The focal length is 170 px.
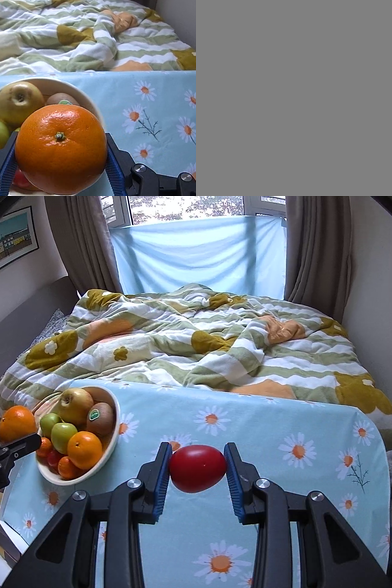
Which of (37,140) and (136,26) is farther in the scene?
(136,26)

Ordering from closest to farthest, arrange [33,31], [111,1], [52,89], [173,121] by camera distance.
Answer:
[52,89] → [173,121] → [33,31] → [111,1]

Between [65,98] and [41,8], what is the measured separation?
84.8cm

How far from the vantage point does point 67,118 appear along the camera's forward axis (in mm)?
89

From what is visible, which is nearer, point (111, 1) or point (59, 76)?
point (59, 76)

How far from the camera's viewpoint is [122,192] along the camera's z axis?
0.226ft

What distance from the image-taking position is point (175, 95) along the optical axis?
1.207 ft

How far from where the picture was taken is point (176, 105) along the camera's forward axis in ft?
1.151

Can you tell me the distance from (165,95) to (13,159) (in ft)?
1.132

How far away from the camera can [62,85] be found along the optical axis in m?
0.271

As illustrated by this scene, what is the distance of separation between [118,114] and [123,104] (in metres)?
0.027

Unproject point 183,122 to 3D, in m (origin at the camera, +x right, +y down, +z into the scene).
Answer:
(0.190, 0.053, 0.327)

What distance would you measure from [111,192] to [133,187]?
0.178 meters

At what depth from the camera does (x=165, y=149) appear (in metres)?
0.280

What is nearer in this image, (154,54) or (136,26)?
(154,54)

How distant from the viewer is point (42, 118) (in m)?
0.089

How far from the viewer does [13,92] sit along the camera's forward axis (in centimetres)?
20.3

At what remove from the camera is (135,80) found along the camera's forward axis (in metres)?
0.365

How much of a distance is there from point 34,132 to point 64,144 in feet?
0.058

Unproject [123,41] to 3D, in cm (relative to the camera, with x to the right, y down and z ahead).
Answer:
(13.7, -27.8, 80.3)

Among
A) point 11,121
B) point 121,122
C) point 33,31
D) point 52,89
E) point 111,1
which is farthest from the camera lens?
point 111,1

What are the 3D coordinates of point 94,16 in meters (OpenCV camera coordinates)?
(-0.002, -0.446, 0.837)

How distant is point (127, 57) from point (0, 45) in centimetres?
53.1
